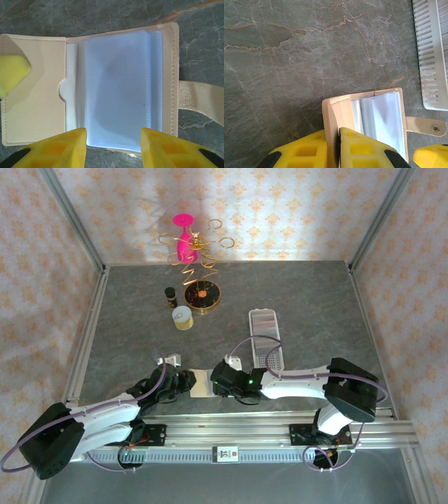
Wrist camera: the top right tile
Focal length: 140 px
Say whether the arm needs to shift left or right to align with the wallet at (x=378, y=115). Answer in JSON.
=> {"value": "right"}
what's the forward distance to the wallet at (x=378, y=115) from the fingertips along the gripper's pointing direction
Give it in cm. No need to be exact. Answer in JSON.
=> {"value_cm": 5}
